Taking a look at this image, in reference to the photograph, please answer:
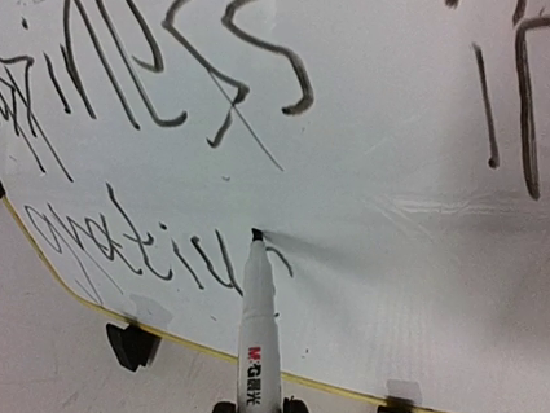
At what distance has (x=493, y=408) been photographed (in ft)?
0.491

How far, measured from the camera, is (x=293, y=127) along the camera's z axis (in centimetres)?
10.4

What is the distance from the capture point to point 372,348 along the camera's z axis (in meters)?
0.155

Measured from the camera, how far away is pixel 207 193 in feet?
0.444

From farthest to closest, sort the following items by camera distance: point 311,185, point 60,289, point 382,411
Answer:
1. point 60,289
2. point 382,411
3. point 311,185

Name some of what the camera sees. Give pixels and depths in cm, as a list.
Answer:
- marker [256, 334]: 10.4 cm

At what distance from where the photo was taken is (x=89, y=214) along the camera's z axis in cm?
18.2

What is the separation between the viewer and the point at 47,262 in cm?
25.3

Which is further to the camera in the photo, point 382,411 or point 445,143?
point 382,411

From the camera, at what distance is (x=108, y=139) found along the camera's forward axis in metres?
0.139

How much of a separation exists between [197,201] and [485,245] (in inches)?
3.41

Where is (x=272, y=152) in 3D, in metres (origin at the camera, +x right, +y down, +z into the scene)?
(-0.001, -0.014, 0.112)

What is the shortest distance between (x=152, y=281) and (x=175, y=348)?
77mm

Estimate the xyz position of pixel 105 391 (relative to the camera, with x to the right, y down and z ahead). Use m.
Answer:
(-0.108, 0.120, 0.257)

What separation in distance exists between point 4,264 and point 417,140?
1.252 ft

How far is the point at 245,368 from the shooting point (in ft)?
0.323

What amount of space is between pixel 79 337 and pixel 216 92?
24.6 centimetres

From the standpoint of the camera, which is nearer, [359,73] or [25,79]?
[359,73]
